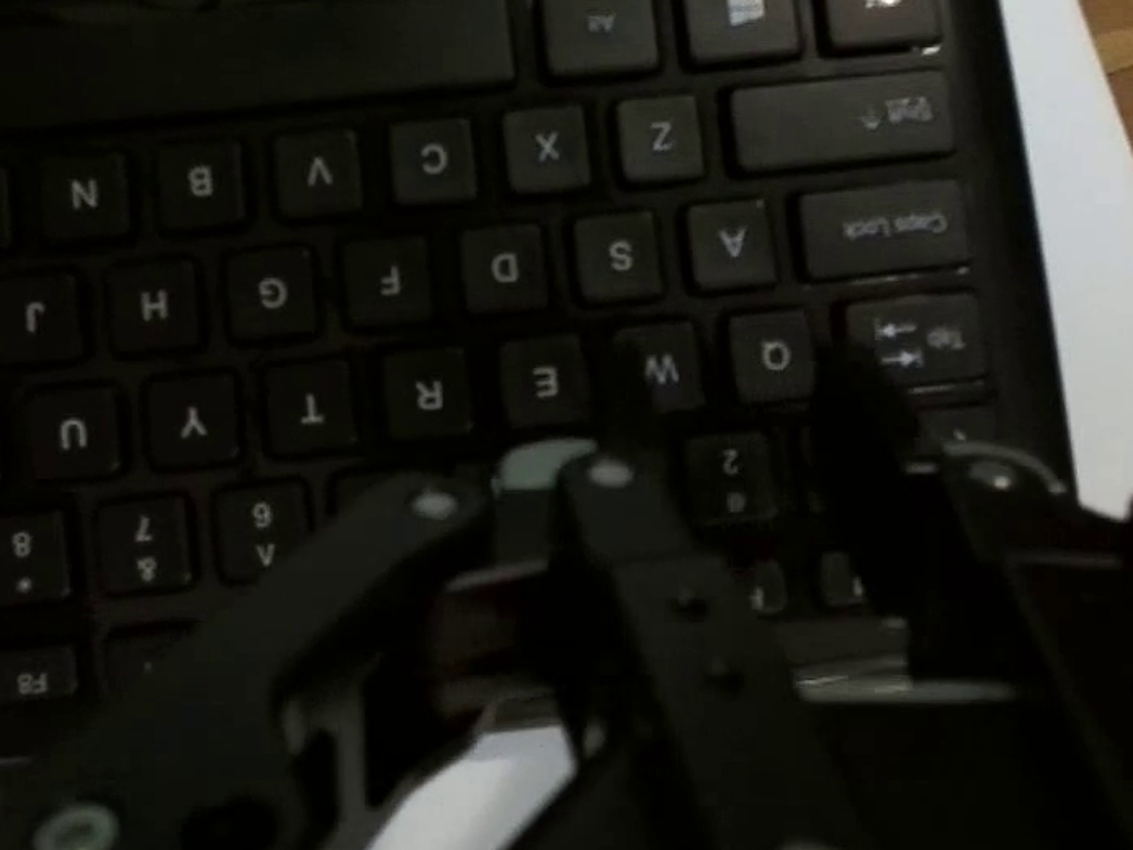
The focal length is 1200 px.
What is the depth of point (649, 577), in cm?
10.1
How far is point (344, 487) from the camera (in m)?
0.19
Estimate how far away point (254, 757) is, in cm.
8.8
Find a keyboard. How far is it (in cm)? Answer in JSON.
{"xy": [5, 260], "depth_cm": 19.6}
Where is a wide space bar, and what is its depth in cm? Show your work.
Position in the image: (339, 48)
Endpoints: (153, 12), (162, 117)
Size in the image = √((162 − 153)² + (117 − 12)²) = 105 px
True size ≈ 1.8 cm
Distance = focal length × true size ÷ size in the image = 1200 × 1.8 ÷ 105 = 20.6 cm
